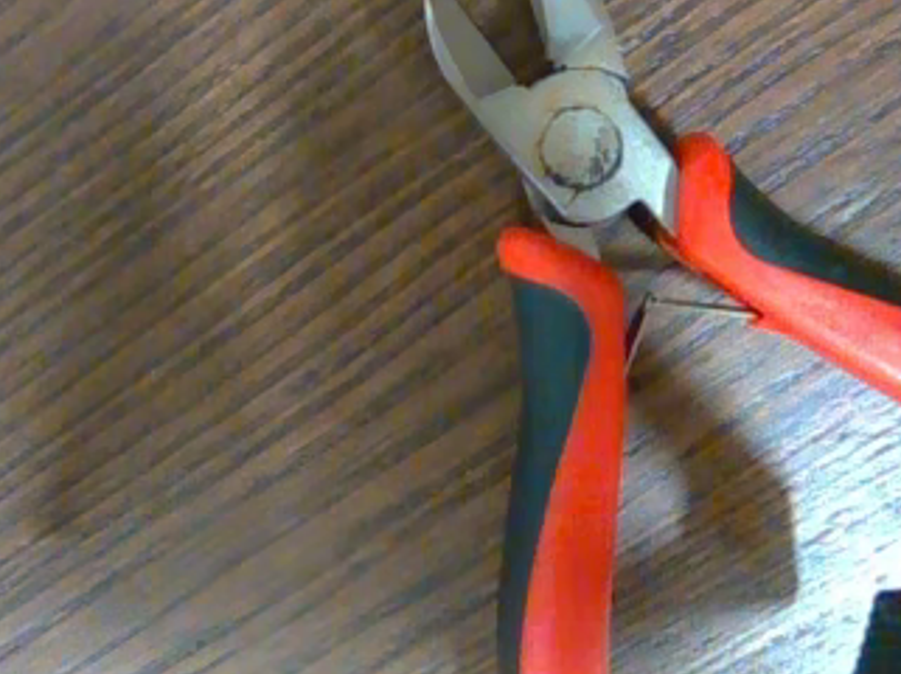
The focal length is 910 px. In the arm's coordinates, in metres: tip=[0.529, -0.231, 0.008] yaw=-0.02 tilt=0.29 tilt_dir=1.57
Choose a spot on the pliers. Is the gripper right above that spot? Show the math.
Pliers: pixel (568, 127)
Where the gripper would land: (412, 578)
Gap right in the picture ≈ 0.015 m
Gap up in the picture ≈ 0.052 m
Picture right, in the arm's axes = (cos(yaw), sin(yaw)) = (cos(-0.02), sin(-0.02)) = (1.000, -0.020)
Picture up, in the arm's axes = (-sin(yaw), cos(yaw)) = (0.020, 1.000)
Move = gap right × picture right + gap up × picture up = 0.015 × (1.000, -0.020) + 0.052 × (0.020, 1.000) = (0.016, 0.052) m
Goal = tip + move = (0.529, -0.231) + (0.016, 0.052) = (0.545, -0.179) m
Distance to move = √(0.016² + 0.052²) = 0.054 m
Lined up (within 0.02 m)? 0.054 ≥ 0.02, so no
